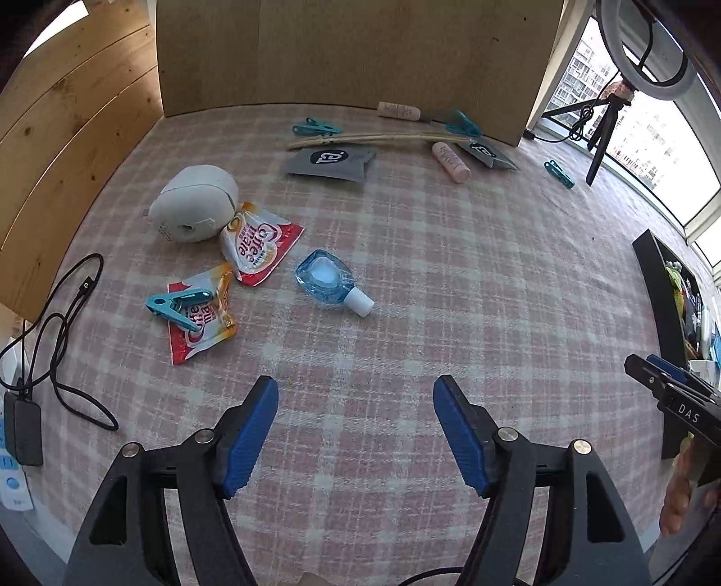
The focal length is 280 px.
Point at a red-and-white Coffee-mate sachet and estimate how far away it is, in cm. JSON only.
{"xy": [259, 246], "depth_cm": 19.7}
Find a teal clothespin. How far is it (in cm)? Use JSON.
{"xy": [178, 307], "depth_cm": 16.6}
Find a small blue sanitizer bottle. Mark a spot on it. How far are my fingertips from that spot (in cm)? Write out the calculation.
Where the fingertips would meet: at (356, 377), depth ≈ 13.1 cm
Small blue sanitizer bottle: at (331, 280), depth ≈ 17.9 cm
Ahead = object depth - fingertip depth = 17.9 - 13.1 = 4.8 cm
Right of the fingertips ≈ -1.6 cm
Down from the fingertips ≈ -5.1 cm
Distance = sqrt(ahead^2 + right^2 + down^2) = sqrt(4.8^2 + (-1.6)^2 + (-5.1)^2) = 7.2 cm
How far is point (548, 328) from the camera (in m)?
0.20
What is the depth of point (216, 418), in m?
0.15
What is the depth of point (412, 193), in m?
0.24
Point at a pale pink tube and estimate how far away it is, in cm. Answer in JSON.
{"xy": [450, 162], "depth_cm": 24.5}
